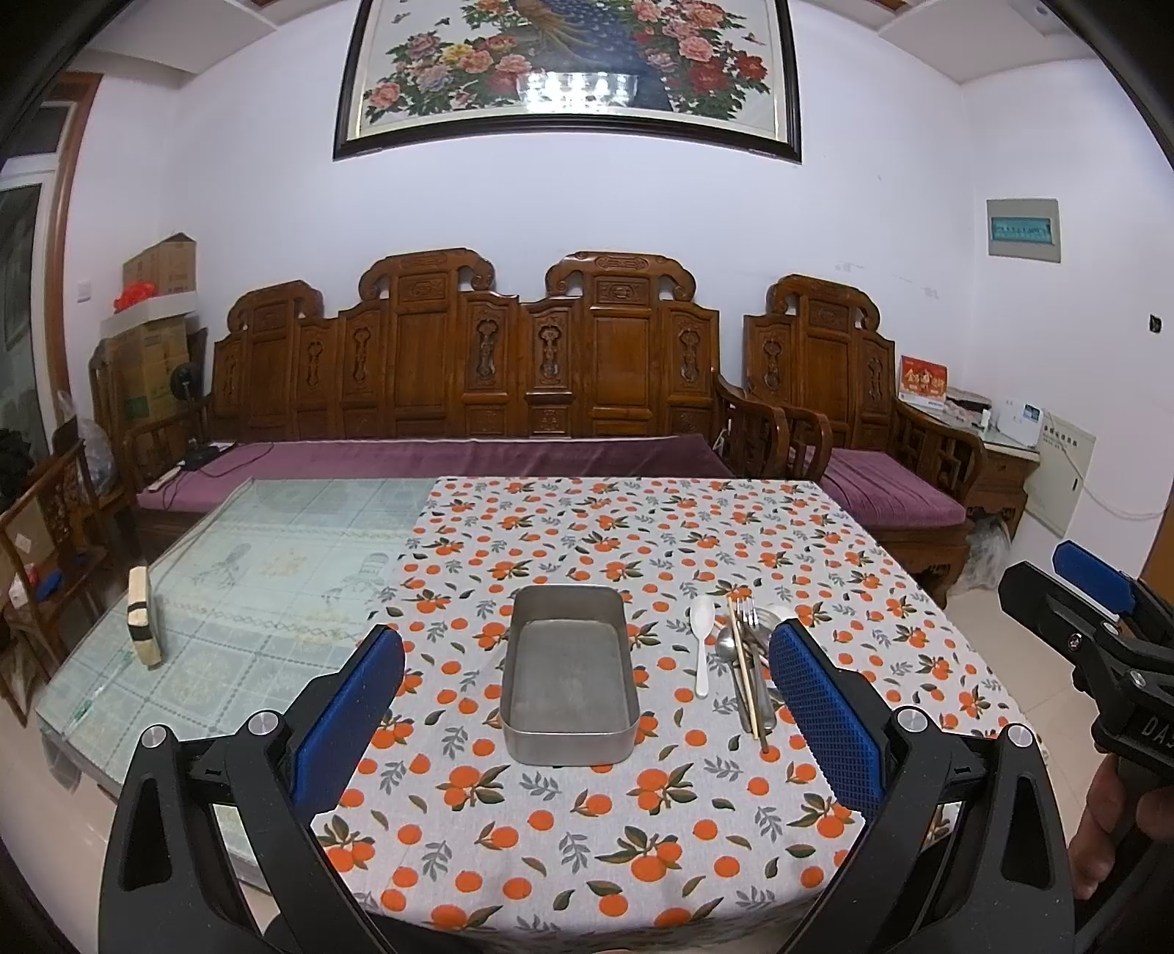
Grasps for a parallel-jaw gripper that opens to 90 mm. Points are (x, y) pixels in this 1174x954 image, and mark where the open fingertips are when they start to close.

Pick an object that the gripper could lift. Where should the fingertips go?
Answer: [[681, 614], [721, 620]]

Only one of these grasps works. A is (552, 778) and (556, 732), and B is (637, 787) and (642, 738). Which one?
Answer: A

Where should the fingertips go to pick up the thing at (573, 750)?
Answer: [[592, 729], [599, 776]]

